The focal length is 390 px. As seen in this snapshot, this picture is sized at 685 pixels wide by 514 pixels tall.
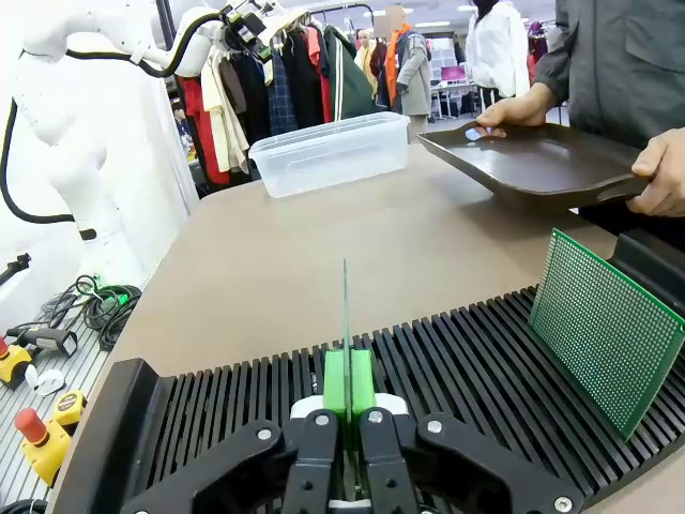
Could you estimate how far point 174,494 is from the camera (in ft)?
0.27

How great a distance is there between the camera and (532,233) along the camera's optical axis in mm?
420

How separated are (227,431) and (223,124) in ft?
6.12

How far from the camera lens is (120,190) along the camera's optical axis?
170.7cm

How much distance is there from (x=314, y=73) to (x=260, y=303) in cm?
162.8

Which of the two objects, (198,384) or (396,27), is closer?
(198,384)

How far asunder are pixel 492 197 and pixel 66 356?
2.713 feet

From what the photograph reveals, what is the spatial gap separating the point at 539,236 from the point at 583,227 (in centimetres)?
6.4

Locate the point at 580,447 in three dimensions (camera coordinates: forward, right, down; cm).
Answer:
(16.2, 12.6, 9.5)

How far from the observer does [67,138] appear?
0.66 m

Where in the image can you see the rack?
(268, 412)

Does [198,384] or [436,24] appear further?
[436,24]

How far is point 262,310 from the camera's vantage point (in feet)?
1.27

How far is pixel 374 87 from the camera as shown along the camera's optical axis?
3.44 meters

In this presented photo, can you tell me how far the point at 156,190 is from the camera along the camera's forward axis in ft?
5.76

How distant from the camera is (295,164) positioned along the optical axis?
0.71 meters

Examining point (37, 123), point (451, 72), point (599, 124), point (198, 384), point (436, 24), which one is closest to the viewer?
point (198, 384)

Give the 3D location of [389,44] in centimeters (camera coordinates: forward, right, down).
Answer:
(292.4, 39.2, -191.7)
